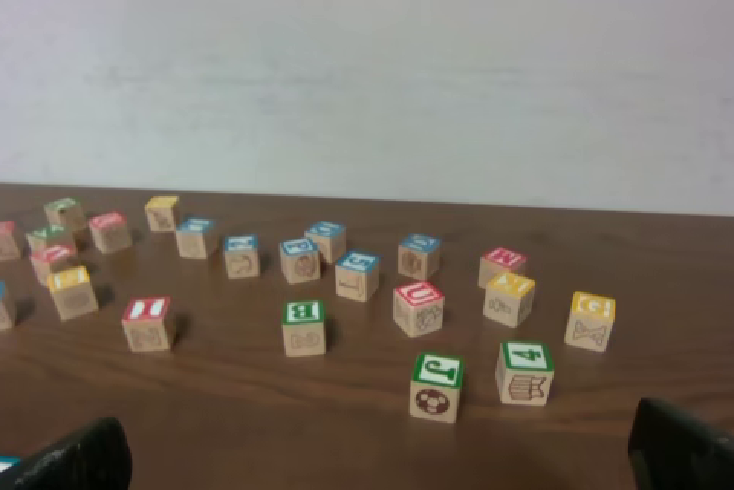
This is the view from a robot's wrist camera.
Estimate how much forward motion is left before the fingertips draw level with the yellow-topped cube at (594,308). Give it in cm. Format: JSON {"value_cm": 25.5}
can u tell if the yellow-topped cube at (594,308) is left or right of gripper
Format: JSON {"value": "right"}
